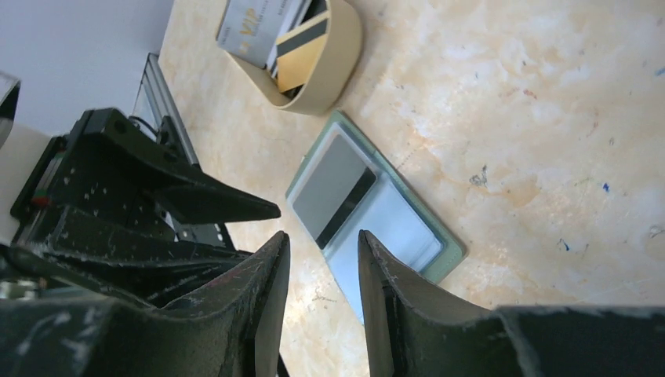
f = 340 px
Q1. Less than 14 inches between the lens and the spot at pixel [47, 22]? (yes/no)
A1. no

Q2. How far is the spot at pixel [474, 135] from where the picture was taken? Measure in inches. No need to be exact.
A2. 8 inches

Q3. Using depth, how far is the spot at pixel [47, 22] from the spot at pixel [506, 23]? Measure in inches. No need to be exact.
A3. 30 inches

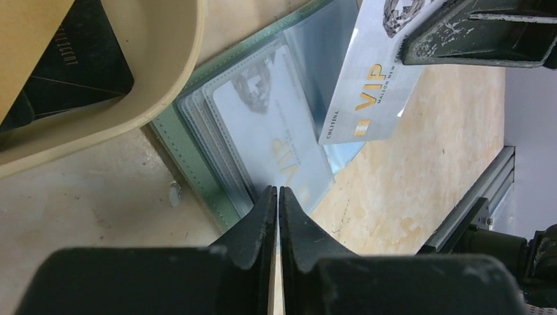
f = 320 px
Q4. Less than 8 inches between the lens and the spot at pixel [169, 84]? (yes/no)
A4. yes

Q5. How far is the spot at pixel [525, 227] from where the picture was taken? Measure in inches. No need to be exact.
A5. 25 inches

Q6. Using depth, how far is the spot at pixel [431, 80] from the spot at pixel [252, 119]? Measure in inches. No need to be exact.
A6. 10 inches

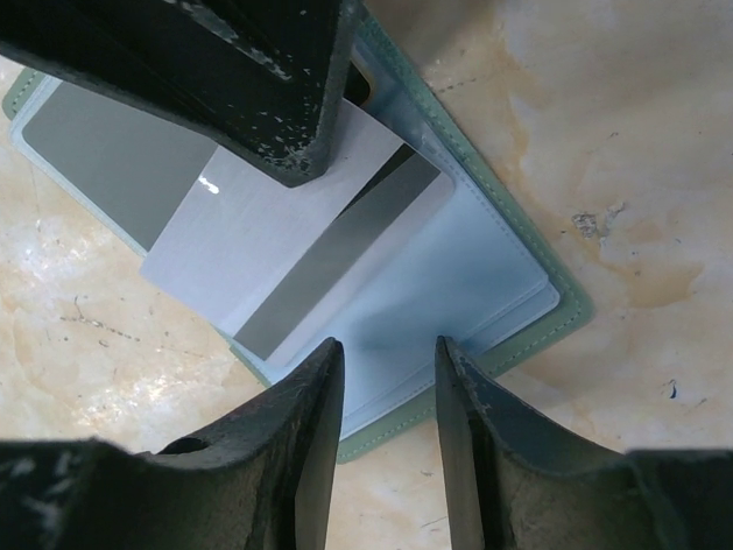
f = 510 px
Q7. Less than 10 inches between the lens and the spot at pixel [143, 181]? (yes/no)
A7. yes

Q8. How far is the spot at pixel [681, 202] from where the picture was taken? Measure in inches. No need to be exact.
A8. 5 inches

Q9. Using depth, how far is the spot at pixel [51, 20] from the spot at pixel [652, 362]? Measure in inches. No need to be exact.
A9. 6 inches

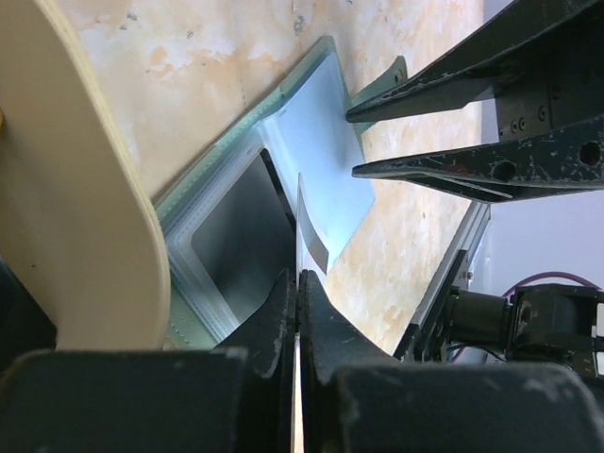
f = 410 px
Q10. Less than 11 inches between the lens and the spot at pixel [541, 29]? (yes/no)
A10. yes

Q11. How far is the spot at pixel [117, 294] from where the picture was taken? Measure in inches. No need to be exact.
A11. 3 inches

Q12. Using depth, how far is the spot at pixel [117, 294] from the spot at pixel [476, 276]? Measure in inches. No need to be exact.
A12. 26 inches

